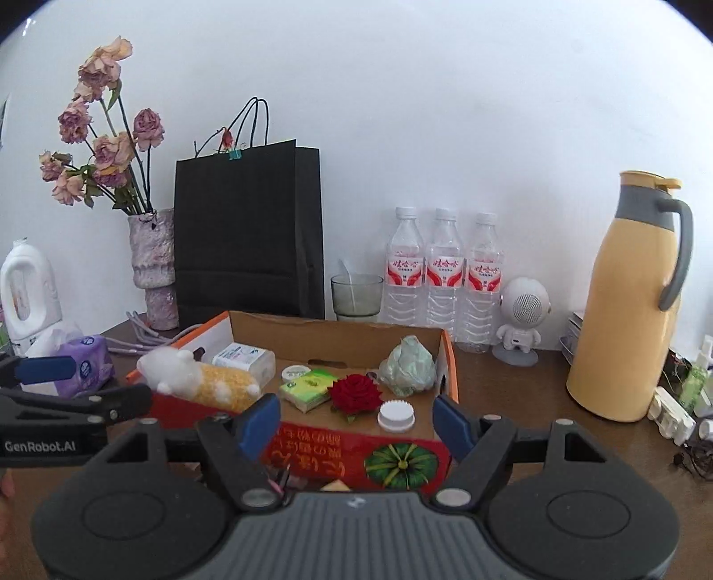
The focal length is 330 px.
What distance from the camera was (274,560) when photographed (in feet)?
0.130

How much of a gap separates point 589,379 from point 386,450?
0.300 metres

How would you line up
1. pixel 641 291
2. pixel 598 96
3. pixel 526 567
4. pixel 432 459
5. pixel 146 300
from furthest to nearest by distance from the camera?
pixel 146 300 → pixel 598 96 → pixel 641 291 → pixel 432 459 → pixel 526 567

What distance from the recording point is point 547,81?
37.8 centimetres

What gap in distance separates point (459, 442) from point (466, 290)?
16.65 inches

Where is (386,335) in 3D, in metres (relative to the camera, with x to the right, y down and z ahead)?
(0.038, 0.019, 0.440)

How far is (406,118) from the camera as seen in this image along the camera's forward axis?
0.460m

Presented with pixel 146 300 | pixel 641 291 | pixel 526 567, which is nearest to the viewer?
pixel 526 567

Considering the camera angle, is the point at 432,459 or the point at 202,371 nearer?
the point at 432,459

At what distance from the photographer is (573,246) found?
466 mm

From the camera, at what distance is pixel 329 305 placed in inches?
23.77

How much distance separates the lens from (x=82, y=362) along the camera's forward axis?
332 mm

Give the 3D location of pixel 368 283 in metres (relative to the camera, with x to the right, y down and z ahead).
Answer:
(0.019, -0.064, 0.550)

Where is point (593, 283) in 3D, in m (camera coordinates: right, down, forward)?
(0.308, -0.049, 0.351)

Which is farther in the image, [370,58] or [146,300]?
[146,300]

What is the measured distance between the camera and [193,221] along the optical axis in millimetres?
492

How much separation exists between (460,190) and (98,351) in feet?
1.989

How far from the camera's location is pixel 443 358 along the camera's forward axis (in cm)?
38.4

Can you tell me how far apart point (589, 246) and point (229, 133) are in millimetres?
648

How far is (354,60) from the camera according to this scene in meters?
0.439

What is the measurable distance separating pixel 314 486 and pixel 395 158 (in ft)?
1.561

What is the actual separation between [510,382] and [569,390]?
0.294 ft

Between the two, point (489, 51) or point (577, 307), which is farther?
point (577, 307)
